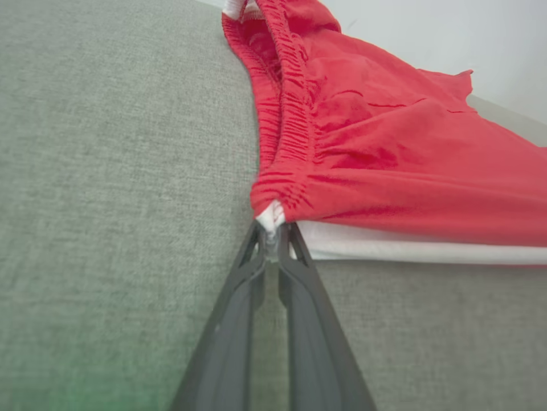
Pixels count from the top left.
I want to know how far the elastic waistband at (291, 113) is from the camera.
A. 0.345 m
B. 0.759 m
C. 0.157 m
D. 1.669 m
C
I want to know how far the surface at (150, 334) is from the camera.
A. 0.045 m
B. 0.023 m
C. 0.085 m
C
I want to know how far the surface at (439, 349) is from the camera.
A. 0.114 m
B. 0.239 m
A
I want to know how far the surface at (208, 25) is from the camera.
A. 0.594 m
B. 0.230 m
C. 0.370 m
B
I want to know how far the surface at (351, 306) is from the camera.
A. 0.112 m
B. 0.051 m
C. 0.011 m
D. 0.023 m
A
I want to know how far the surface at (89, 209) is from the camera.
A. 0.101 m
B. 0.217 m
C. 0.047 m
A
